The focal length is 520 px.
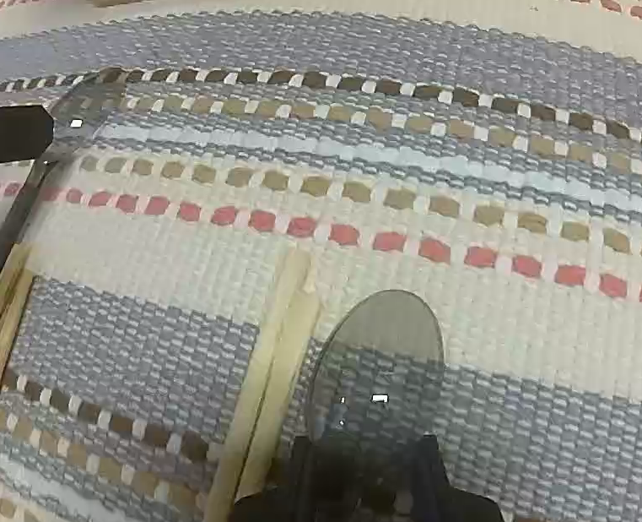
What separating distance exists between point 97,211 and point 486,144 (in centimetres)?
13.3

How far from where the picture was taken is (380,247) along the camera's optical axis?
14.7 centimetres

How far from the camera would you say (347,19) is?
0.187 metres

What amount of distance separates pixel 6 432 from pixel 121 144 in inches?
4.37

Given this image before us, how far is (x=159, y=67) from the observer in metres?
0.197

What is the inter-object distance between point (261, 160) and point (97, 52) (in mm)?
116

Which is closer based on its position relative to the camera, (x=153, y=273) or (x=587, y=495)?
(x=587, y=495)

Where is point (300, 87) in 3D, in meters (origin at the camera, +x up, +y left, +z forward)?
(0.061, 0.008, 0.176)

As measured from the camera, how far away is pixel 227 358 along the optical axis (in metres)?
0.143

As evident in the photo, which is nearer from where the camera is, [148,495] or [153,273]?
[148,495]

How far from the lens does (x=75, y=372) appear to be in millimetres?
151

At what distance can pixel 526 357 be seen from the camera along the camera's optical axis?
127 mm

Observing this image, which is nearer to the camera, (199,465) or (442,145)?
(199,465)

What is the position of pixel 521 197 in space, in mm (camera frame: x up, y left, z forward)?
(20, -59, 145)

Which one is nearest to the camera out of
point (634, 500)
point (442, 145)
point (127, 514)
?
point (634, 500)

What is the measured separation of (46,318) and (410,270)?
0.400 feet

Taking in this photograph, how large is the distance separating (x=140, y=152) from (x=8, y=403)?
0.100m

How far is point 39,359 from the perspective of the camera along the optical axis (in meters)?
0.156

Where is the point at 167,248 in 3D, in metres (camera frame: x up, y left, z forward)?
(0.005, 0.049, 0.161)

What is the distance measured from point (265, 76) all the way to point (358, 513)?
0.148 meters

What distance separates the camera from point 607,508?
10.8cm

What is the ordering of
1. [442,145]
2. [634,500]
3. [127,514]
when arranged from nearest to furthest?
[634,500]
[127,514]
[442,145]

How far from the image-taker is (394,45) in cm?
17.7
